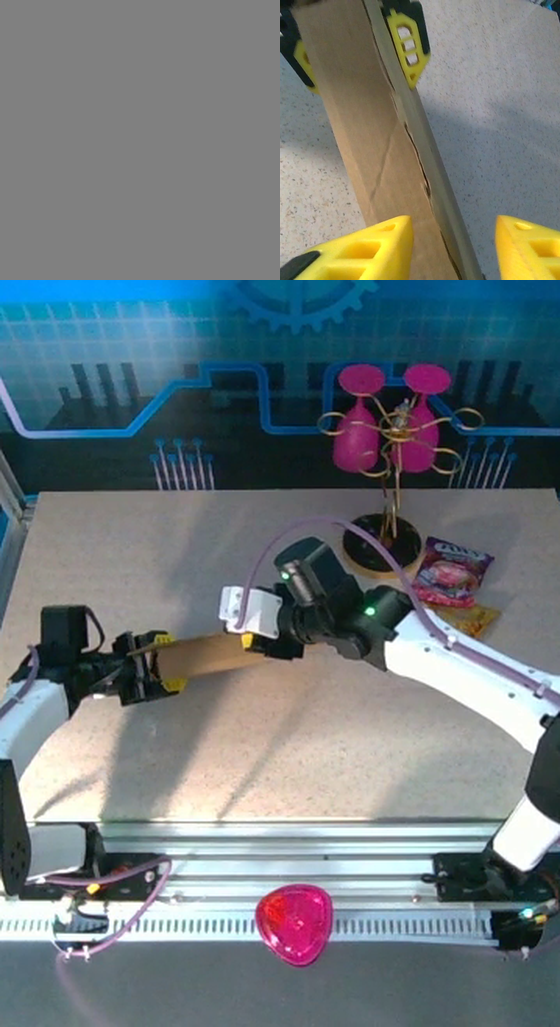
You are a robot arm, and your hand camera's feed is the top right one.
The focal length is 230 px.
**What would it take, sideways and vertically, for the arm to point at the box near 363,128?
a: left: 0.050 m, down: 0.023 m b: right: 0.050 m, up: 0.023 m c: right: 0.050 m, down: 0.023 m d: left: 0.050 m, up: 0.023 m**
d

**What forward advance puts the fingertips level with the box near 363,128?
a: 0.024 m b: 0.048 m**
b

